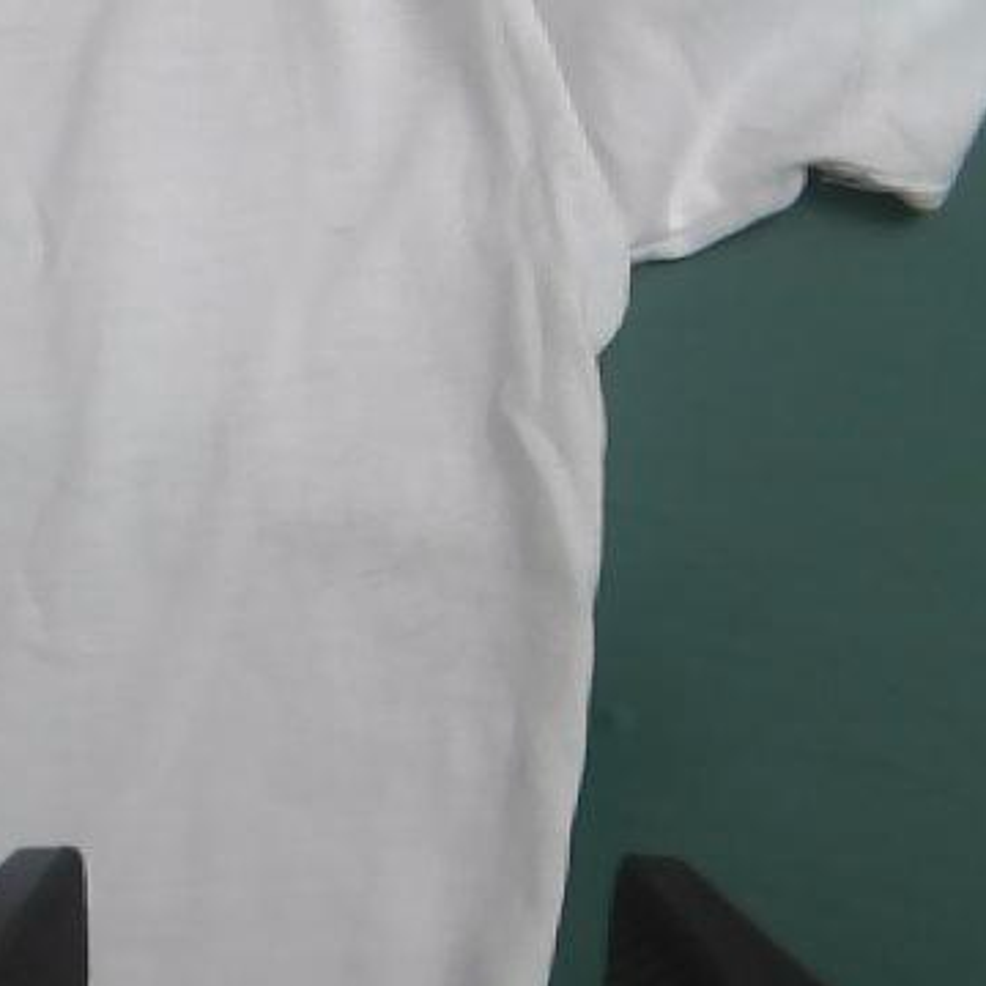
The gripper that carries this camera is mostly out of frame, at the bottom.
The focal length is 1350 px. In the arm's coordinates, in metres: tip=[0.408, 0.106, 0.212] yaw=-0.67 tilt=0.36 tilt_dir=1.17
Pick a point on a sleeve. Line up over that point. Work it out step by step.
Sleeve: at (801, 110)
Going straight down, the gripper lands at: (402, 757)
Offset right in the image ≈ 0.068 m
Offset up in the image ≈ 0.118 m
Image right, in the arm's axes = (cos(yaw), sin(yaw)) = (cos(-0.67), sin(-0.67)) = (0.784, -0.621)
Image up, in the arm's axes = (-sin(yaw), cos(yaw)) = (0.621, 0.784)
Move = offset right × image right + offset up × image up = 0.068 × (0.784, -0.621) + 0.118 × (0.621, 0.784) = (0.127, 0.050) m
New position = tip + move = (0.408, 0.106) + (0.127, 0.050) = (0.535, 0.156) m
Distance to move = √(0.127² + 0.050²) = 0.136 m
Lined up before the move (within 0.02 m)? 0.136 ≥ 0.02, so no
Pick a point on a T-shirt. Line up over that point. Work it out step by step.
T-shirt: at (4, 412)
Going straight down, the gripper lands at: (402, 757)
Offset right in the image ≈ -0.076 m
Offset up in the image ≈ 0.062 m
Image right, in the arm's axes = (cos(yaw), sin(yaw)) = (cos(-0.67), sin(-0.67)) = (0.784, -0.621)
Image up, in the arm's axes = (-sin(yaw), cos(yaw)) = (0.621, 0.784)
Move = offset right × image right + offset up × image up = -0.076 × (0.784, -0.621) + 0.062 × (0.621, 0.784) = (-0.021, 0.096) m
New position = tip + move = (0.408, 0.106) + (-0.021, 0.096) = (0.387, 0.202) m
Distance to move = √((-0.021)² + 0.096²) = 0.098 m
Lined up before the move (within 0.02 m)? 0.098 ≥ 0.02, so no
